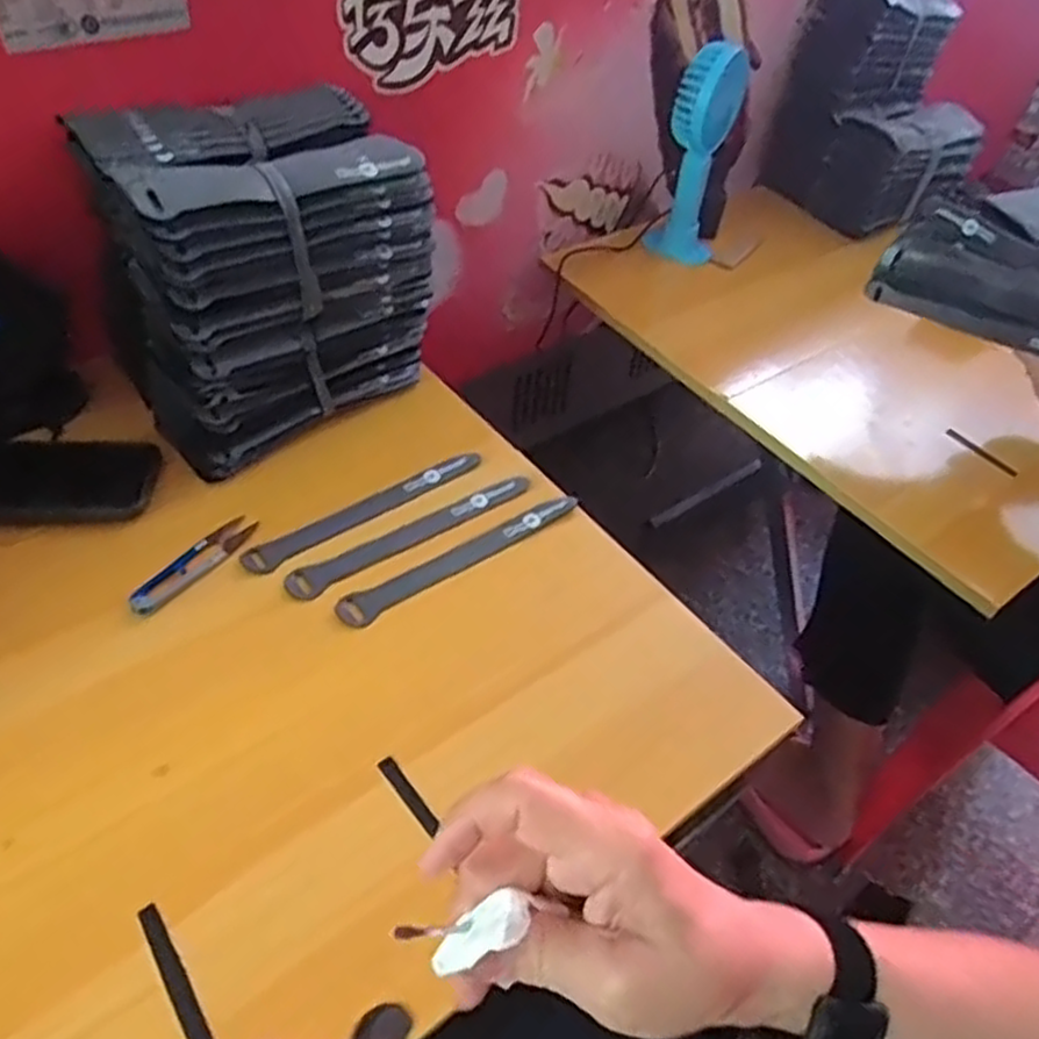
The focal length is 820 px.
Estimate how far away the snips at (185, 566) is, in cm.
56.1
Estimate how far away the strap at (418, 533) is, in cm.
59.9
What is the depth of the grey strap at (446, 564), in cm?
58.3
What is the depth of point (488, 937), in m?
0.270
